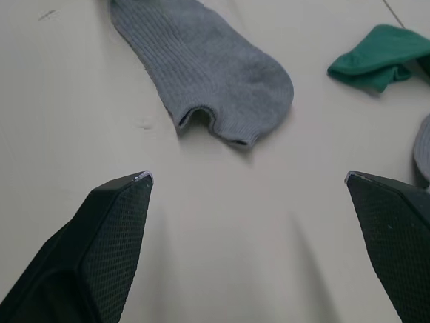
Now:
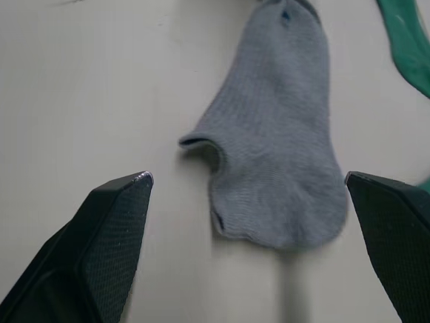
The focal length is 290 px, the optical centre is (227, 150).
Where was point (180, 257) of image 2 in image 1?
[187, 140]
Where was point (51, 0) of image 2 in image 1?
[34, 25]
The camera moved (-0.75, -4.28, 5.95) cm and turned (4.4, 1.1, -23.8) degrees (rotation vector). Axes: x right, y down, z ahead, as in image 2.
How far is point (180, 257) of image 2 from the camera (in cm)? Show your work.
Match in image 1: (187, 140)
Lens distortion: small
Corrected for the turn = (187, 140) rotated by (-4.4, -1.1, 23.8) degrees = (184, 145)
Disparity in y = 145 - 257 = -112 px
Pixels from centre = 145 - 150 = -5 px
Depth = (focal length * move down - pixels from centre * move ahead) / disparity = (290 * (-4.28) - (-5) * 5.95) / (-112) = (-1241.2 - (-29.75)) / (-112) = -1211.45 / (-112) = 10.8 cm
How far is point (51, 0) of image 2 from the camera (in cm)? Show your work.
Match in image 1: (34, 25)
Lens distortion: small
Corrected for the turn = (34, 25) rotated by (-4.4, -1.1, 23.8) degrees = (95, -17)
Disparity in x = 95 - 51 = 44 px
Pixels from centre = 95 - 227 = -132 px
Depth = (focal length * move right - pixels from centre * move ahead) / disparity = (290 * (-0.75) - (-132) * 5.95) / 44 = (-217.5 - (-785.4)) / 44 = 567.9 / 44 = 12.9 cm
